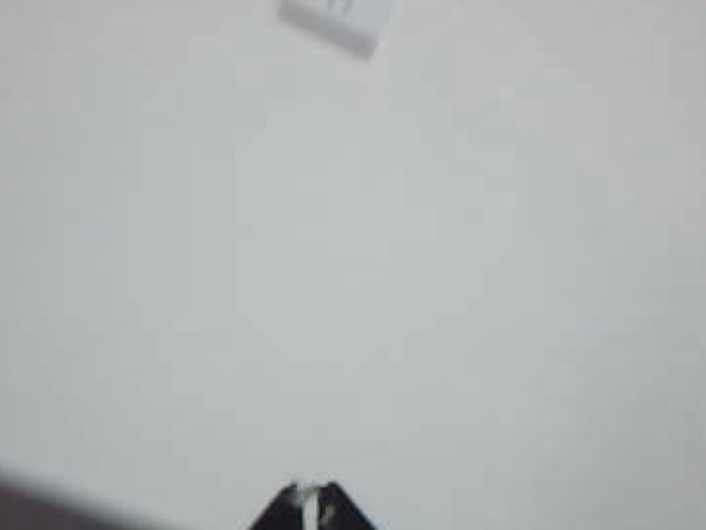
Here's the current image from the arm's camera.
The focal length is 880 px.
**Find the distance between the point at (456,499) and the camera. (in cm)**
80.1cm

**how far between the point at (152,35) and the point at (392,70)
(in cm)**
19.8cm

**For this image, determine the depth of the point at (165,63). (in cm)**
71.4cm

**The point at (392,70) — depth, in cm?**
74.4cm

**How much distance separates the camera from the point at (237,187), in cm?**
73.6cm

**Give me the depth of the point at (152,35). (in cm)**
71.0cm

